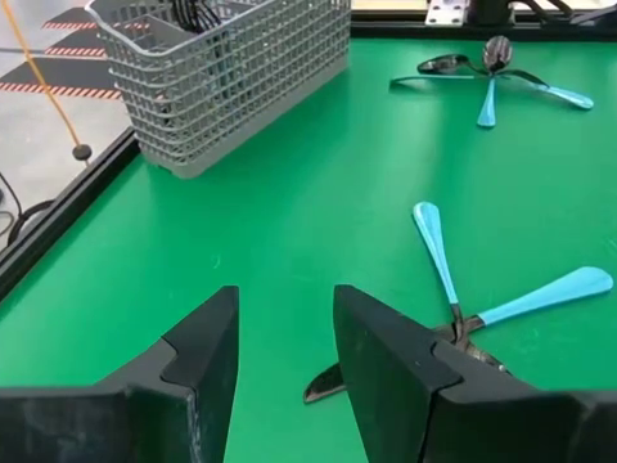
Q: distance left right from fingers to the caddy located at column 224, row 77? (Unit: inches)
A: left 1.6 in
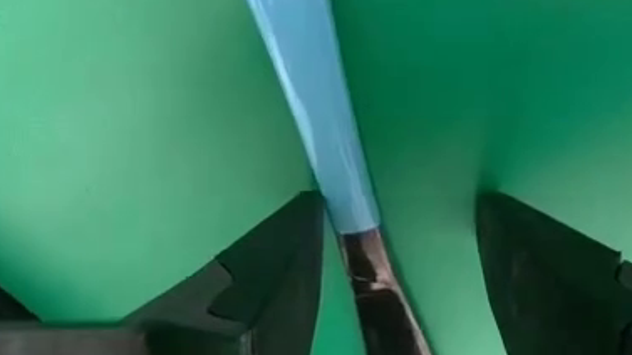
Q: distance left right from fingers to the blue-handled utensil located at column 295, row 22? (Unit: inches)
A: left 0.8 in
